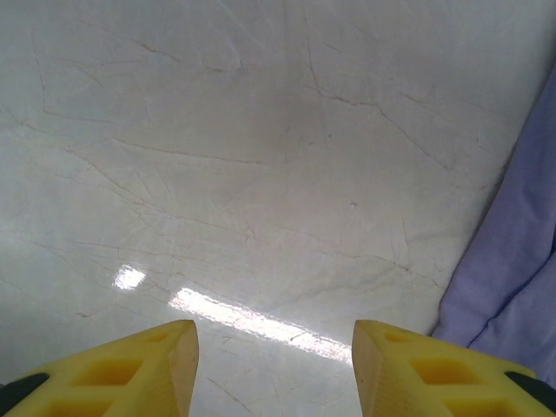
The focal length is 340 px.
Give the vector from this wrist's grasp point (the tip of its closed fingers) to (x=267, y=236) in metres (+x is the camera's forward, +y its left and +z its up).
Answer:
(0.110, 0.004, 0.019)

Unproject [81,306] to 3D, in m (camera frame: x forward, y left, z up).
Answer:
(0.197, 0.112, -0.056)

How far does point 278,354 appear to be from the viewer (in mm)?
211

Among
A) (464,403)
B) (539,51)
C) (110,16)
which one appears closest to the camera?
(464,403)

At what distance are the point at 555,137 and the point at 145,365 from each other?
0.831ft

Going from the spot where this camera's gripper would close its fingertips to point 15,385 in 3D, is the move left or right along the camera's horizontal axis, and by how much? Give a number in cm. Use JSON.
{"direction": "left", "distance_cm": 4.7}

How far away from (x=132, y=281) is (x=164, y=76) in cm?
11.8

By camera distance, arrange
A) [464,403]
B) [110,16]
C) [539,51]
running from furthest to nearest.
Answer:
1. [539,51]
2. [110,16]
3. [464,403]

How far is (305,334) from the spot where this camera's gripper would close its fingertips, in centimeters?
12.8

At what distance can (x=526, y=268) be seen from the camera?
0.216 meters

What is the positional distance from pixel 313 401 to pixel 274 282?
0.084 m

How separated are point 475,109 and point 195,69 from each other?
0.168 meters

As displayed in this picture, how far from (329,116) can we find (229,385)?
17.4cm

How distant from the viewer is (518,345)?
22.4cm

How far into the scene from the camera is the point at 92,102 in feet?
0.607

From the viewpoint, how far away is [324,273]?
8.21 inches

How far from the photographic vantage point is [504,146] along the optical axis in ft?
0.689

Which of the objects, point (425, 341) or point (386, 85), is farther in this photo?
point (386, 85)

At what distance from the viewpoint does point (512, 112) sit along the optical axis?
0.683ft

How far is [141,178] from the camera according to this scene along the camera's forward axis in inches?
7.56

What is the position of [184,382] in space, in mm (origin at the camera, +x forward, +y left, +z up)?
(81, 21, -41)

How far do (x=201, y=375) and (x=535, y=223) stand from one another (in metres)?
0.229

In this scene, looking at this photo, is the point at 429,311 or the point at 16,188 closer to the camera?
the point at 16,188

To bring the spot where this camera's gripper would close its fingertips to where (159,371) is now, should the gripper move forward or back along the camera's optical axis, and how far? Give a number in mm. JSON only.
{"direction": "back", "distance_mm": 28}

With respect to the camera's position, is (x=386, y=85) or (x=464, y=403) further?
(x=386, y=85)

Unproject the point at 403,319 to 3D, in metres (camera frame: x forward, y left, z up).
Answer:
(0.217, -0.083, -0.070)

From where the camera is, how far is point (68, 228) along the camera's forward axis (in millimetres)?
191
